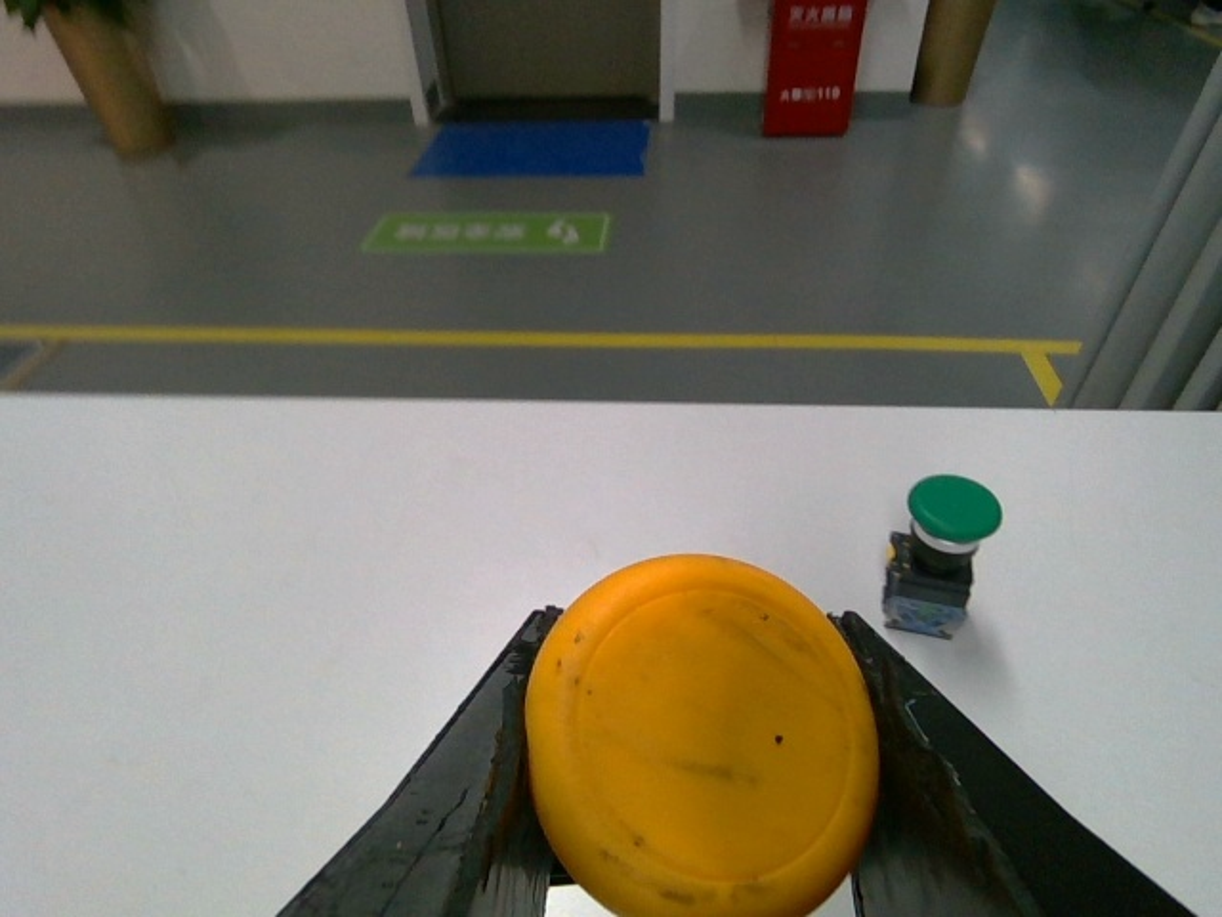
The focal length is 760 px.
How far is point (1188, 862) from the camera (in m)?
0.280
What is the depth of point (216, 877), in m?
0.292
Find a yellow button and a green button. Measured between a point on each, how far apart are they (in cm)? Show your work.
Yellow button: pixel (701, 736), depth ≈ 7.4 cm
Green button: pixel (951, 507), depth ≈ 31.8 cm
Gap across the image ≈ 13.4 cm
Depth gap = 31.8 - 7.4 = 24.4 cm
Distance = √(gap across the image² + depth gap²) = √(13.4² + 24.4²) = 27.8 cm
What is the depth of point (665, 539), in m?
0.412
